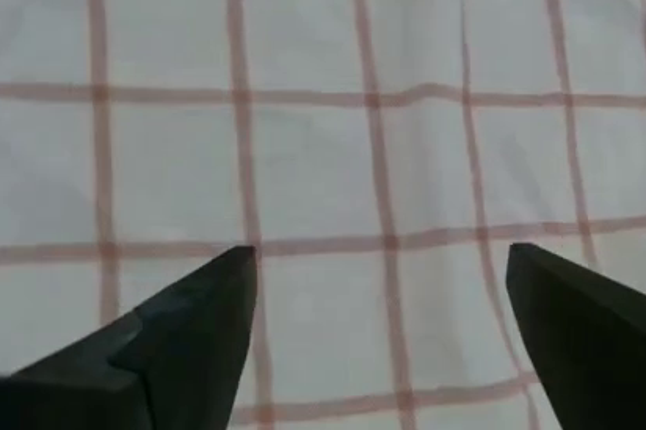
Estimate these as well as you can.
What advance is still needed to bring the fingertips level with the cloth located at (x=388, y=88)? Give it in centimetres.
Around 13.3 centimetres

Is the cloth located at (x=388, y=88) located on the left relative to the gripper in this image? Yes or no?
No

